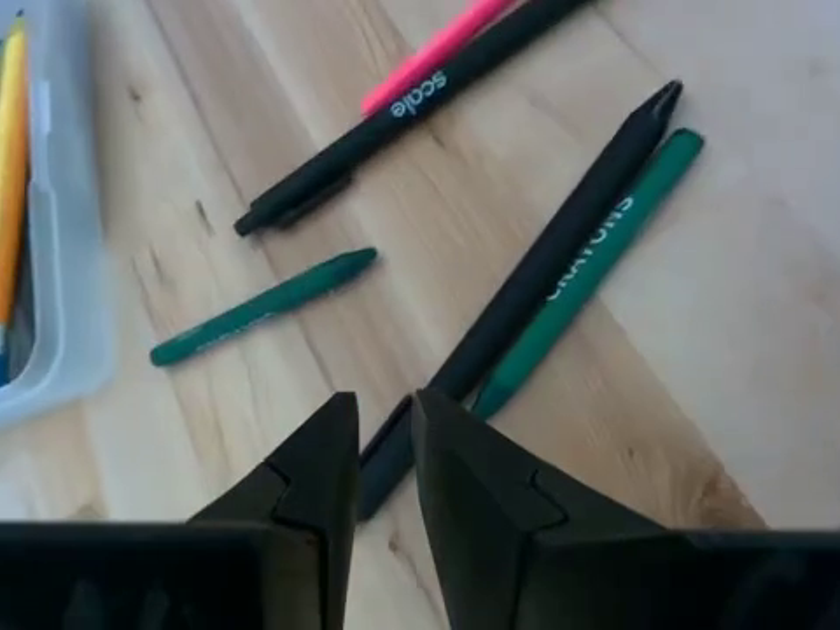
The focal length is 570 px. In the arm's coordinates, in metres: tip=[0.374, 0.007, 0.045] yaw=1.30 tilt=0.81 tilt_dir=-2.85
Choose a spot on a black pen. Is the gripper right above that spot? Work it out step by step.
Black pen: pixel (513, 307)
Where the gripper would land: (465, 441)
Error right in the image ~ 0.017 m
Error up in the image ~ 0.032 m
Image right, in the arm's axes = (cos(yaw), sin(yaw)) = (cos(1.30), sin(1.30)) = (0.267, 0.964)
Image up, in the arm's axes = (-sin(yaw), cos(yaw)) = (-0.964, 0.267)
Move = error right * image right + error up * image up = 0.017 * (0.267, 0.964) + 0.032 * (-0.964, 0.267) = (-0.026, 0.025) m
New position = tip + move = (0.374, 0.007) + (-0.026, 0.025) = (0.348, 0.032) m
Length of the move = sqrt((-0.026)**2 + 0.025**2) = 0.036 m
Lined up (within 0.02 m)? 0.036 >= 0.02, so no
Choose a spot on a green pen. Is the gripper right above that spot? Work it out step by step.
Green pen: pixel (326, 277)
Where the gripper would land: (465, 441)
Error right in the image ~ -0.037 m
Error up in the image ~ 0.050 m
Image right, in the arm's axes = (cos(yaw), sin(yaw)) = (cos(1.30), sin(1.30)) = (0.267, 0.964)
Image up, in the arm's axes = (-sin(yaw), cos(yaw)) = (-0.964, 0.267)
Move = error right * image right + error up * image up = -0.037 * (0.267, 0.964) + 0.050 * (-0.964, 0.267) = (-0.058, -0.022) m
New position = tip + move = (0.374, 0.007) + (-0.058, -0.022) = (0.316, -0.015) m
Length of the move = sqrt((-0.058)**2 + (-0.022)**2) = 0.062 m
Lined up (within 0.02 m)? 0.062 >= 0.02, so no
